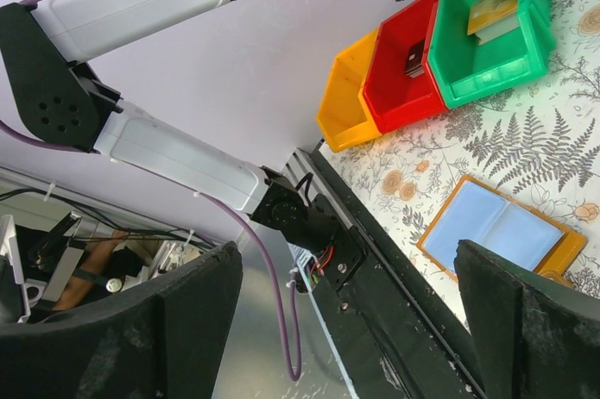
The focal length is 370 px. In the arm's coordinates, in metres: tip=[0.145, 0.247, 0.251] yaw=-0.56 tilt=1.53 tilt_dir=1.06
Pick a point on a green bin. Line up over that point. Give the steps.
Green bin: pixel (455, 59)
Going straight down, the gripper lands at: (590, 353)
Gap right in the picture ≈ -0.018 m
Gap up in the picture ≈ 0.352 m
Picture right, in the arm's axes = (cos(yaw), sin(yaw)) = (cos(-0.56), sin(-0.56)) = (0.847, -0.531)
Picture up, in the arm's axes = (-sin(yaw), cos(yaw)) = (0.531, 0.847)
Move = gap right × picture right + gap up × picture up = -0.018 × (0.847, -0.531) + 0.352 × (0.531, 0.847) = (0.172, 0.308) m
Goal = tip + move = (0.145, 0.247) + (0.172, 0.308) = (0.317, 0.555) m
Length of the move = √(0.172² + 0.308²) = 0.353 m
Lined up before the move (within 0.02 m)? 0.353 ≥ 0.02, so no
